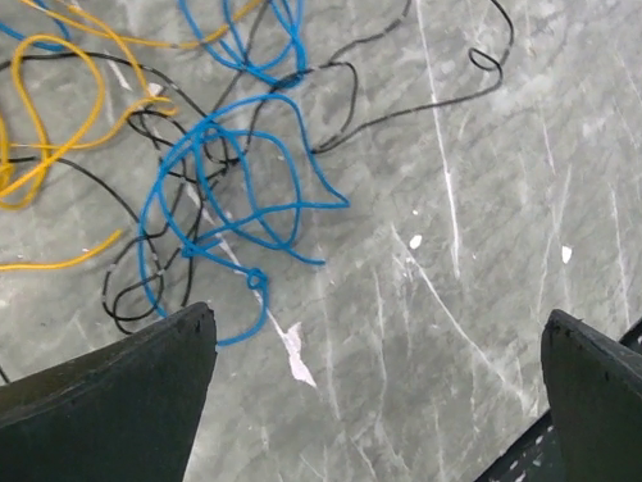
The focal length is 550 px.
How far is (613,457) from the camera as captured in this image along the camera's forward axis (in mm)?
92

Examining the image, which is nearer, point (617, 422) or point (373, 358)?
point (617, 422)

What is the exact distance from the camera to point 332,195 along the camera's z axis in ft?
0.905

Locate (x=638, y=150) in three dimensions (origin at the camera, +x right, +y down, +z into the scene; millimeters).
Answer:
(215, -62, 349)

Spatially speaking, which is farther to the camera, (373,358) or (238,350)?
(373,358)

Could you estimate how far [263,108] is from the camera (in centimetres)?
26.5

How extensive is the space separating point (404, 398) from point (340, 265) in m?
0.078

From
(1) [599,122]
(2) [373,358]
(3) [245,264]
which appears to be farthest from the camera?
(1) [599,122]

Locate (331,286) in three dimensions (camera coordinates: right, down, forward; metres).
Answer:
(0.006, 0.022, 0.274)

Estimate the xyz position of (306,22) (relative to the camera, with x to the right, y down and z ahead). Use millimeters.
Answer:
(-6, -106, 274)

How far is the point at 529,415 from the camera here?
1.024ft

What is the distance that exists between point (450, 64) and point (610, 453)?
0.249m

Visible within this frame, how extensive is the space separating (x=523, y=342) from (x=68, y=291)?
9.26 inches

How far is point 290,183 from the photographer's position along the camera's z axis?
26.9 centimetres

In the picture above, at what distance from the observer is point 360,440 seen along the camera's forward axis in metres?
0.277

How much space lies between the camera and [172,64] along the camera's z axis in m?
0.253

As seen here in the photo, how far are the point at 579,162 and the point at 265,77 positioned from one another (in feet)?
0.660

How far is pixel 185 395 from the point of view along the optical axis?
0.132 m

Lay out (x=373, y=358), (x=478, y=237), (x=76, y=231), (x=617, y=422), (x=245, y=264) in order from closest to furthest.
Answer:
(x=617, y=422) → (x=76, y=231) → (x=245, y=264) → (x=373, y=358) → (x=478, y=237)

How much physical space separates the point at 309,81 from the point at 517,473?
24.7cm

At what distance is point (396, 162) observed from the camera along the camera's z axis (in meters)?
0.288

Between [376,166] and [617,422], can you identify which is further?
[376,166]

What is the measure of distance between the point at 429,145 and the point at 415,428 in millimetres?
151
